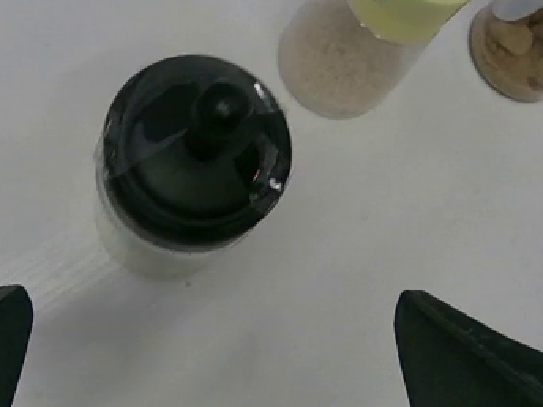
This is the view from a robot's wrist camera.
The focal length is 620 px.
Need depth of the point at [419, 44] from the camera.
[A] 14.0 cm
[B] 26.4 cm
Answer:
[B] 26.4 cm
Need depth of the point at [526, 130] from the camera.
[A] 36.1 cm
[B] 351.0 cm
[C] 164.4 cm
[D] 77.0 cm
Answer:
[A] 36.1 cm
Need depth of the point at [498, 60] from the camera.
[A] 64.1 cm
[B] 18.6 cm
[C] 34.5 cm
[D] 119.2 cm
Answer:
[C] 34.5 cm
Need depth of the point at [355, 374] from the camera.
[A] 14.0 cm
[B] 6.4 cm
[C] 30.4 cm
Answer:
[C] 30.4 cm
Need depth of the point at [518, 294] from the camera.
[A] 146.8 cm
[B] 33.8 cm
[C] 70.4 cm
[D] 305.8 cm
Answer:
[B] 33.8 cm
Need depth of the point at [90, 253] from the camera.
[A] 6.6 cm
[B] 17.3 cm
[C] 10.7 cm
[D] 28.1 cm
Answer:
[D] 28.1 cm
